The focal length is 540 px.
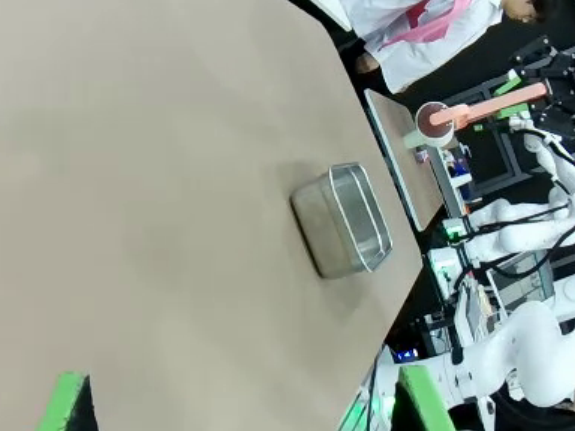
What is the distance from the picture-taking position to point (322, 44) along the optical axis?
111.1cm

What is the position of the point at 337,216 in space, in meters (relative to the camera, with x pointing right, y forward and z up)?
(0.053, 0.572, -0.001)

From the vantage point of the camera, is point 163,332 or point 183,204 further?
point 183,204

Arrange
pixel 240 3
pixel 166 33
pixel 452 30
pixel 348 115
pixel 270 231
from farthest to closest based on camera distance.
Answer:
pixel 452 30 > pixel 348 115 > pixel 240 3 > pixel 270 231 > pixel 166 33

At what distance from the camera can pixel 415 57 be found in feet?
6.726

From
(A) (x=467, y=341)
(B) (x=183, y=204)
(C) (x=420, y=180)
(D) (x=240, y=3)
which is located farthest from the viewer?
(C) (x=420, y=180)

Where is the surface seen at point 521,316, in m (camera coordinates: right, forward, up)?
(0.468, 1.001, -0.195)

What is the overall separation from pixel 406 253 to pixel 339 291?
0.464 metres

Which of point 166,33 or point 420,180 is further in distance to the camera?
point 420,180

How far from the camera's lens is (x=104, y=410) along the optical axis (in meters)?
0.264

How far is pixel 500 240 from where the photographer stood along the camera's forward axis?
209.2cm

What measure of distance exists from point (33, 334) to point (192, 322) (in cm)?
13.6

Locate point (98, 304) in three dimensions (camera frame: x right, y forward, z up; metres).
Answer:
(-0.106, 0.291, -0.050)

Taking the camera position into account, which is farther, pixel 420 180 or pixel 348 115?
pixel 420 180

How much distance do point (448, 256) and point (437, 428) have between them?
7.174 feet

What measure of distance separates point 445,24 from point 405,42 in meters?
0.199

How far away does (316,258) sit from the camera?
59.5cm

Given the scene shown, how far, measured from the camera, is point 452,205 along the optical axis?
3.380m

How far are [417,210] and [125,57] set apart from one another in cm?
185.2

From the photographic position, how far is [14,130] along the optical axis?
10.93 inches

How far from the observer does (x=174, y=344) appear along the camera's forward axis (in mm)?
338

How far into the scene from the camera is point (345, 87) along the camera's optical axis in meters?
1.128

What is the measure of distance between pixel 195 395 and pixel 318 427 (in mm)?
180
